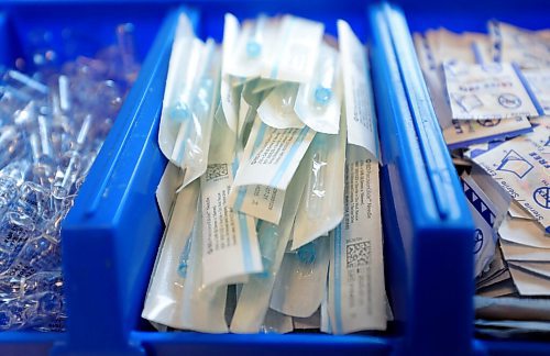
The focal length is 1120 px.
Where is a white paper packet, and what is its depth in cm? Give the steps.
Pixel: (359, 253)
Edges: (354, 330), (361, 149)
Apparent size = √((361 - 354)² + (330 - 149)²) = 181 px
True size ≈ 7.0 cm
Depth = focal length × true size / apparent size = 1120 × 7.0 / 181 = 43.3 cm
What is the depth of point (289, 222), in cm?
44.4
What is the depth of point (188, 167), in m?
0.466
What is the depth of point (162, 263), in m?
0.441
